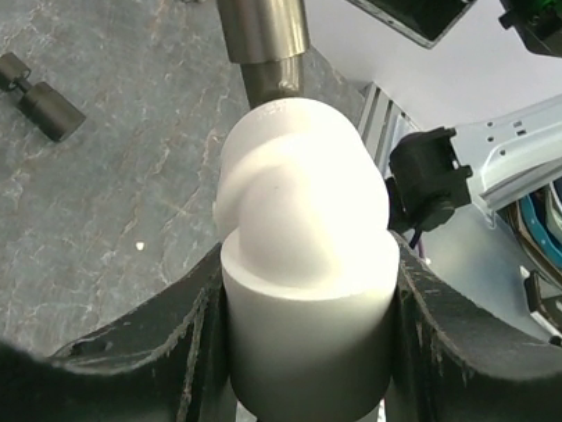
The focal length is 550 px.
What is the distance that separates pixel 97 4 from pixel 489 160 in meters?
0.408

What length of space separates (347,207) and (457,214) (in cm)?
76.4

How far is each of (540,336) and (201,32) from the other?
65.0cm

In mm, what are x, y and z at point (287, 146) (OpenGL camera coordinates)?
(1, 13, -108)

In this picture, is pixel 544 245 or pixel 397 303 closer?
pixel 397 303

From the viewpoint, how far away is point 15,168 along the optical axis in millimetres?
397

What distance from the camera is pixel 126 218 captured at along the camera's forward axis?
1.440 feet

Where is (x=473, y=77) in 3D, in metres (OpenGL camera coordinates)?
(0.297, 0.206, -0.807)

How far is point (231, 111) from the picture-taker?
0.585 meters

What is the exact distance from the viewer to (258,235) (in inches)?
3.93

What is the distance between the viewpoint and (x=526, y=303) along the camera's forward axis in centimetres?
83.3

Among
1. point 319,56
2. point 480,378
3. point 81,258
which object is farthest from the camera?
point 319,56

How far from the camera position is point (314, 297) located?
0.320 feet

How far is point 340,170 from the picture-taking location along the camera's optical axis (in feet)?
0.344

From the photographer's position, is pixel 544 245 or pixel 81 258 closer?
pixel 81 258

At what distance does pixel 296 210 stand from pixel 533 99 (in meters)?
0.826

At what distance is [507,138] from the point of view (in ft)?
1.670

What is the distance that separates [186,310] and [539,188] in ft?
3.062

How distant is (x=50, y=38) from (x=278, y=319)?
45.1 centimetres

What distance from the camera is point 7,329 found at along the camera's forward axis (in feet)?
1.137

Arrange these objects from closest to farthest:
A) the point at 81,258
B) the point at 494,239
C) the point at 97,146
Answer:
the point at 81,258 < the point at 97,146 < the point at 494,239

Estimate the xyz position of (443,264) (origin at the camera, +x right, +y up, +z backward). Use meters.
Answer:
(0.218, -0.072, -0.725)

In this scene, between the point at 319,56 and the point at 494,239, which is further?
the point at 494,239
